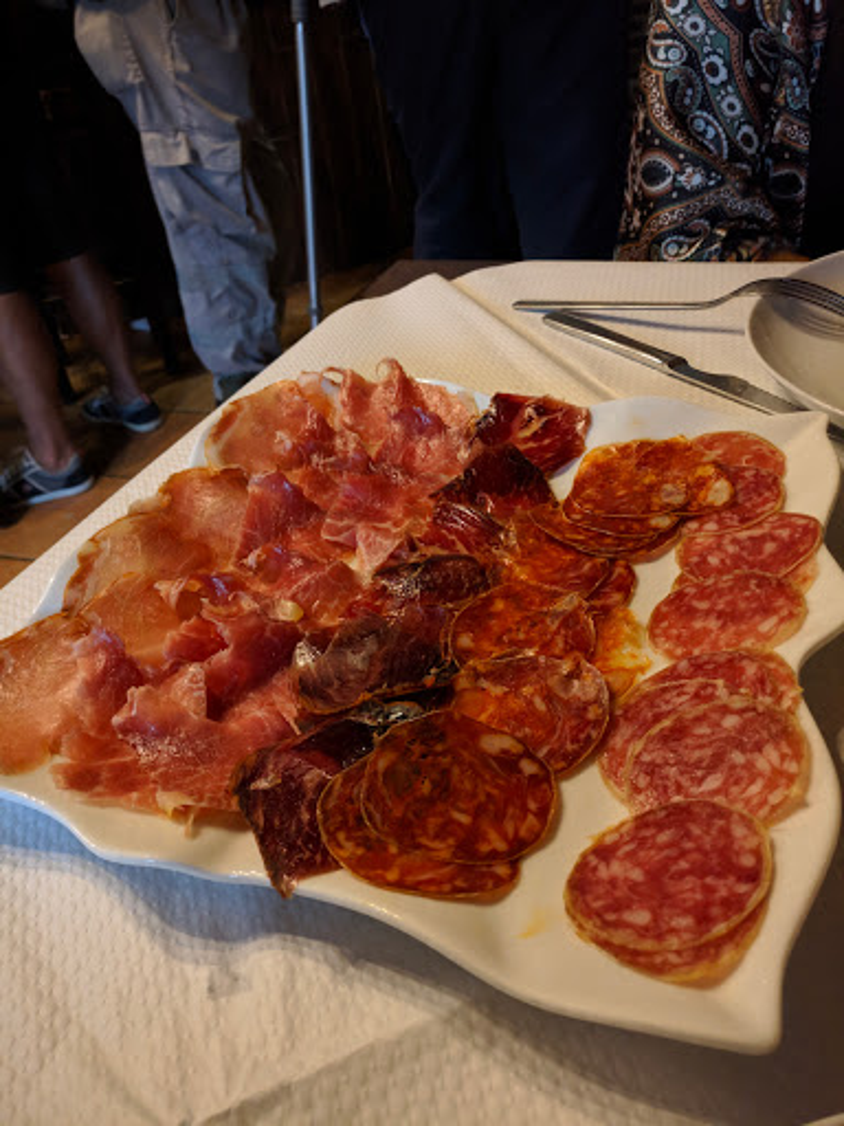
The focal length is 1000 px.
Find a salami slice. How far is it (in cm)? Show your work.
Location: (671, 878)
Edge pixels: (565, 907), (770, 849)
Span in the image = √((770 − 565)² + (907 − 849)²) = 213 px
True span ≈ 6.0 cm
Depth = focal length × true span / span in the image = 1000 × 6.0 / 213 = 28.2 cm
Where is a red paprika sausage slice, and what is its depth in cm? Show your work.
Location: (392, 856)
Edge pixels: (319, 812), (500, 891)
Span in the image = √((500 − 319)² + (891 − 812)²) = 197 px
True span ≈ 5.8 cm
Depth = focal length × true span / span in the image = 1000 × 5.8 / 197 = 29.4 cm
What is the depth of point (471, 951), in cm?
27.8
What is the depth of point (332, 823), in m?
0.299
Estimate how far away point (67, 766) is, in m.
0.321
